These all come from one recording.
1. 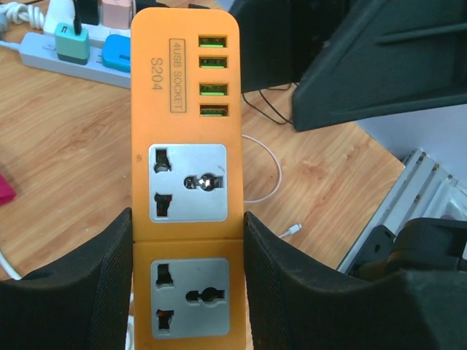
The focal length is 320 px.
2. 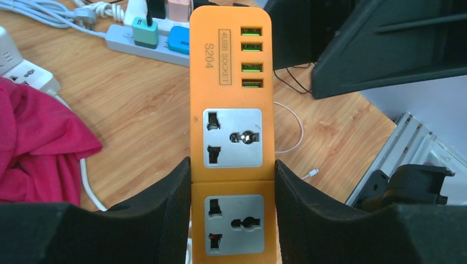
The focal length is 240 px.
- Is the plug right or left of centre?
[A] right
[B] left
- [B]
